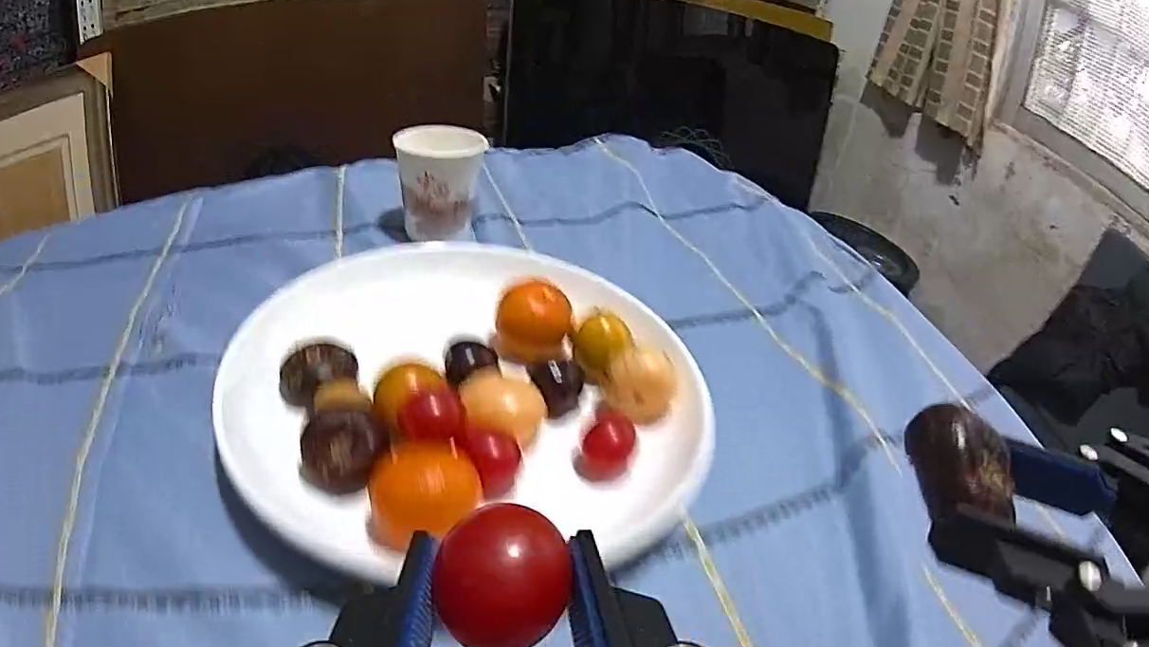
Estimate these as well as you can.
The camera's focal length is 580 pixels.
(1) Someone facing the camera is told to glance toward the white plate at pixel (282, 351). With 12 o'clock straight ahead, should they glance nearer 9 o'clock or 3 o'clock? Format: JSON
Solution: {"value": "3 o'clock"}
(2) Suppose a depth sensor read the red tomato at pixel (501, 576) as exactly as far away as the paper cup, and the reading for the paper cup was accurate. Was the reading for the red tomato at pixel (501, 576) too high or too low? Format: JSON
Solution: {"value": "too high"}
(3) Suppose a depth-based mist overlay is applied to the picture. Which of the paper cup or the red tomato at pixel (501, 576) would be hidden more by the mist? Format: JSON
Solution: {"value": "the paper cup"}
